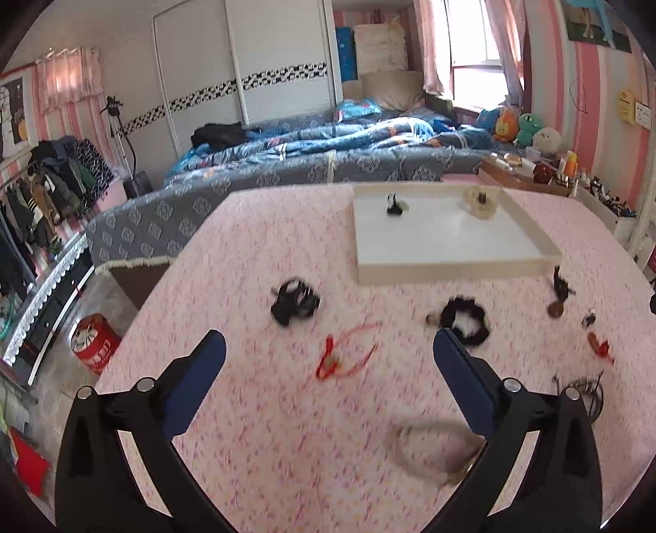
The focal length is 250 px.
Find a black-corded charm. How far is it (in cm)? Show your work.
Location: (297, 300)
Edge pixels: (271, 312), (313, 291)
Span in the image = √((313 − 271)² + (312 − 291)²) = 47 px
Actual span ≈ 5.4 cm
Distance from the camera = focal length × actual span / span in the image = 250 × 5.4 / 47 = 28.7 cm
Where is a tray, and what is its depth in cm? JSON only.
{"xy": [436, 241], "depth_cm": 36.7}
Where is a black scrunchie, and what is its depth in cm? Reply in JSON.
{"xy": [458, 304], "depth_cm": 25.7}
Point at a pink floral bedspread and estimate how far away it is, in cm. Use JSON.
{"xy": [285, 450], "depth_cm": 16.9}
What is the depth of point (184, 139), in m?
2.417
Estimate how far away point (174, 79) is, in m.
1.935
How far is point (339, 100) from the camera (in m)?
2.269
